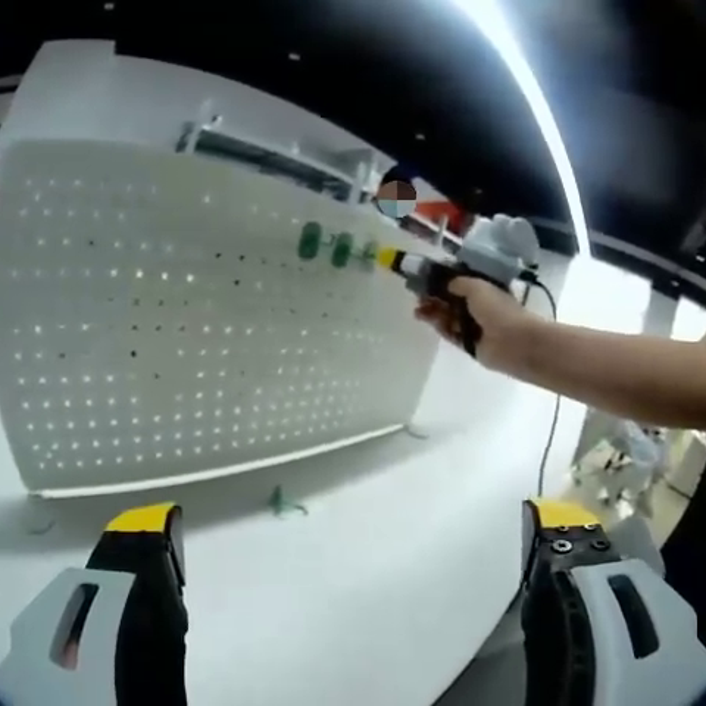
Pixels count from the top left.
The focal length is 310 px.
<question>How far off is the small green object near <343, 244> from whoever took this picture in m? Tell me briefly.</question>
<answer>It's 0.371 meters away.</answer>
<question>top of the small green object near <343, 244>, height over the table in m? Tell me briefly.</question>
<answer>It reaches 0.329 meters.</answer>
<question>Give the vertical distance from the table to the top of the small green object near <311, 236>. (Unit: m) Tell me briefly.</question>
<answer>Its top is 0.334 meters up.</answer>
